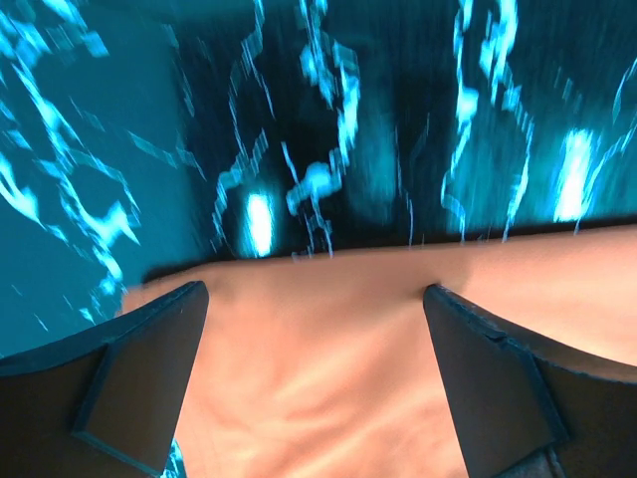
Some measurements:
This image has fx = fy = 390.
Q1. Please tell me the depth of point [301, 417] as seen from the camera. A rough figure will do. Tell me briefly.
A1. Approximately 188 millimetres.

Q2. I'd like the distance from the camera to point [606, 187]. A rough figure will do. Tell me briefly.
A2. I'd estimate 141 millimetres.

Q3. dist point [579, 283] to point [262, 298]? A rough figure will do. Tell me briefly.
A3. Around 130 millimetres, point to point.

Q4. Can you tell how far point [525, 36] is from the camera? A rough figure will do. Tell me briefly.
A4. Somewhere near 122 millimetres.

